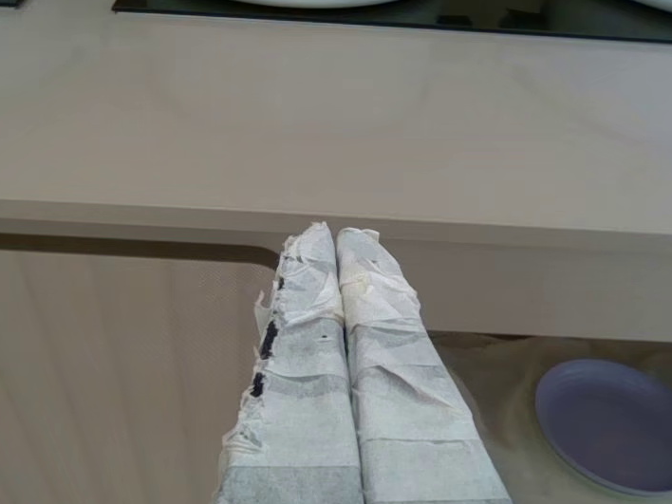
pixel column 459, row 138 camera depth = 43.8 cm.
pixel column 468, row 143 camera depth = 43.2 cm.
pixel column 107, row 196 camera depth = 34.5 cm.
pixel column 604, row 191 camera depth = 40.4 cm.
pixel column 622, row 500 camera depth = 70.8 cm.
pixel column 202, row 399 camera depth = 45.7 cm.
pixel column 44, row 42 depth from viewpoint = 49.3 cm.
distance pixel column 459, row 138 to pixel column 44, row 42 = 33.9 cm.
